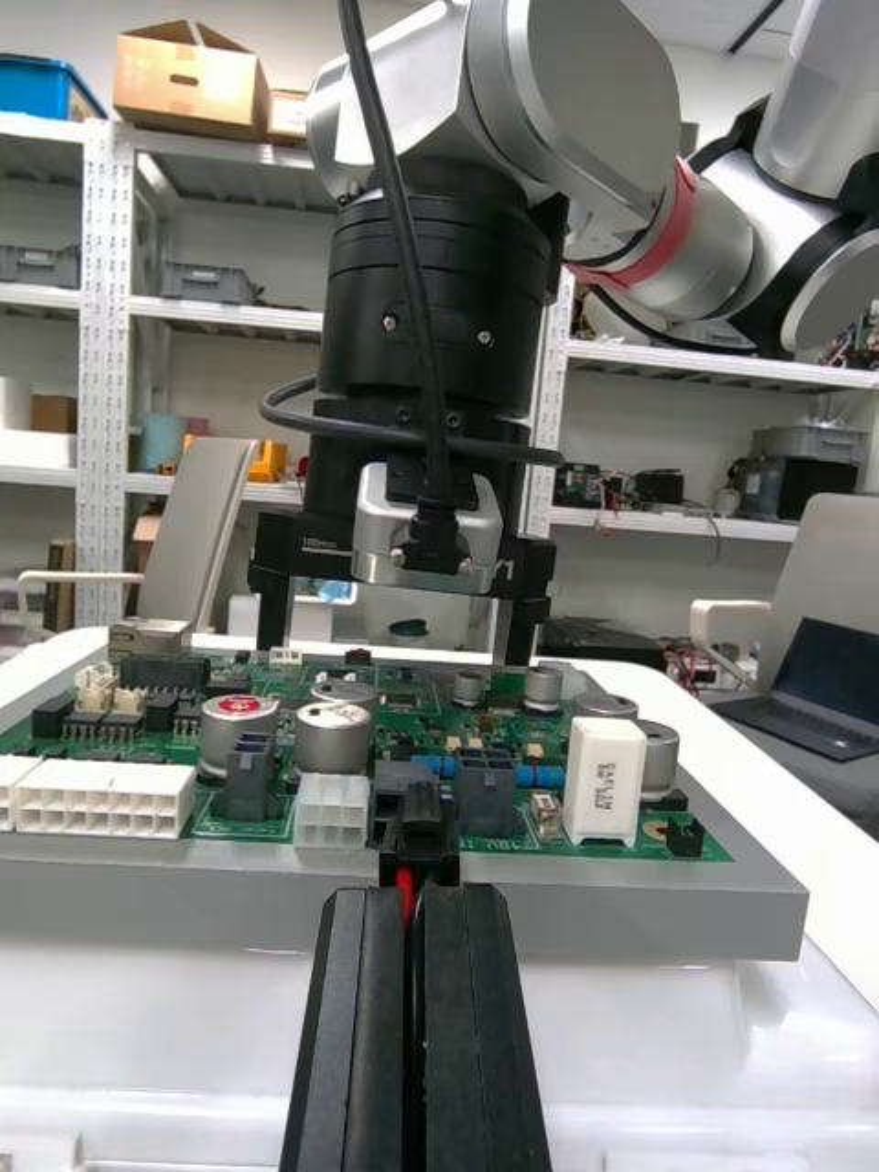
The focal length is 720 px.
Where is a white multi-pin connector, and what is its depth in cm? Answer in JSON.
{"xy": [110, 799], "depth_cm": 14.4}
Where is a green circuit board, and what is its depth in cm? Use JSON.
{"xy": [422, 709], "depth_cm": 23.8}
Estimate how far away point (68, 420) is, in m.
2.416
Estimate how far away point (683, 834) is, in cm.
15.8
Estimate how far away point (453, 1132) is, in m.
0.072
